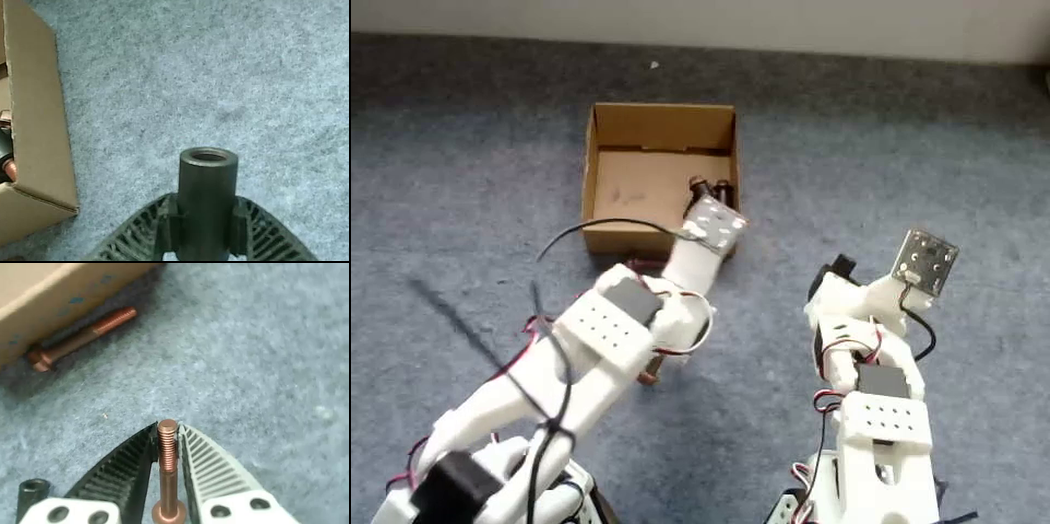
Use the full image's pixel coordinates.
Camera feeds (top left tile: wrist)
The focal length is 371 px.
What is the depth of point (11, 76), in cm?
19.7
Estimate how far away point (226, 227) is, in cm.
11.6
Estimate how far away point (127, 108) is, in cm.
22.9
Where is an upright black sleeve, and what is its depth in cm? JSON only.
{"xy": [208, 174], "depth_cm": 10.9}
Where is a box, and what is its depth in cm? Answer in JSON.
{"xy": [34, 101], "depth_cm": 20.9}
